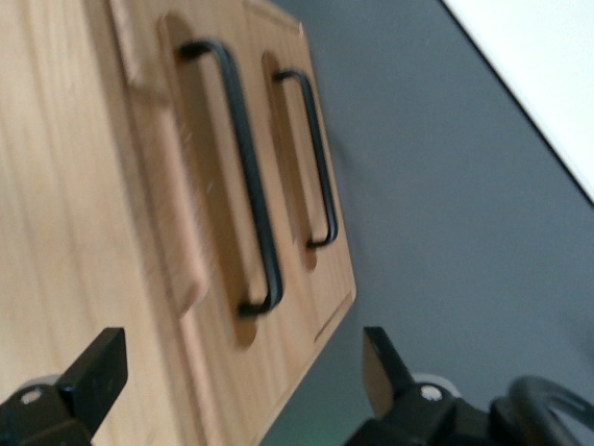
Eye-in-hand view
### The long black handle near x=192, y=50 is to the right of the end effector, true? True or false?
false

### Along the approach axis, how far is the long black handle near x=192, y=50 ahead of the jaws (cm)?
9.3 cm

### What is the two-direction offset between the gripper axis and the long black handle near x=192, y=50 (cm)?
left: 3.3 cm, up: 12.7 cm

